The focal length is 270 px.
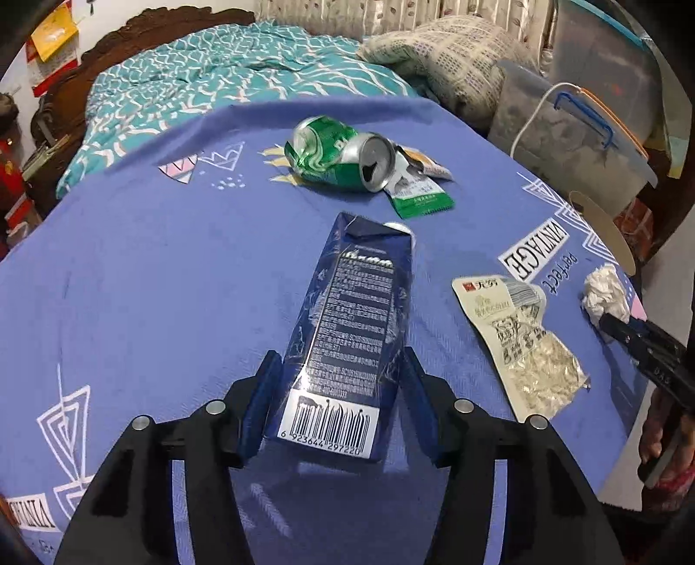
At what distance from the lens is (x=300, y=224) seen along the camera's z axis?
0.694ft

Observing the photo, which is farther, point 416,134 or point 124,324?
point 416,134

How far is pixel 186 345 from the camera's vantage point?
0.145 meters

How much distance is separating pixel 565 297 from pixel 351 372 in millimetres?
229

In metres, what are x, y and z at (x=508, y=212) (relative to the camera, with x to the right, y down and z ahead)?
(0.191, -0.091, 0.251)

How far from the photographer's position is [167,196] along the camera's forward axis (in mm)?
233

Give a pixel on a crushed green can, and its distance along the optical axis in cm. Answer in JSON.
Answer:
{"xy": [343, 152], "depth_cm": 21.4}

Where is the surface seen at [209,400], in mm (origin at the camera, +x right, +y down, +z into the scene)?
(-74, 61, 128)

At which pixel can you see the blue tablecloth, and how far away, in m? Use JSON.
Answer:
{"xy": [152, 268], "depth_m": 0.177}

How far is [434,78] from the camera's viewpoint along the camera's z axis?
0.480m

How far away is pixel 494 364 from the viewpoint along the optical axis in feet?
0.495

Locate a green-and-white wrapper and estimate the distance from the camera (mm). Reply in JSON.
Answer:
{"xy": [416, 195], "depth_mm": 236}

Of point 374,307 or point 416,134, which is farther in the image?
point 416,134

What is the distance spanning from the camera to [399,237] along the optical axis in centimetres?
14.0

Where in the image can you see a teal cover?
(243, 70)

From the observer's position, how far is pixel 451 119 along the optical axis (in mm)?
407

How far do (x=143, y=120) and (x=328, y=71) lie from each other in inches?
19.40

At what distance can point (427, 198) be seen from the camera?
23.7 cm

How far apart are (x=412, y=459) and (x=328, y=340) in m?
0.082

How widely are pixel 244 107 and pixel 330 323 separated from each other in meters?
0.375

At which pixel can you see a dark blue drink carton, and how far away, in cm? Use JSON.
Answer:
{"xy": [351, 325], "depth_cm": 11.2}

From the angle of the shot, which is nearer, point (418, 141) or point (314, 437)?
point (314, 437)

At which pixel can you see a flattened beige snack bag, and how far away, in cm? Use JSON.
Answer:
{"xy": [516, 335], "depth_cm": 14.8}
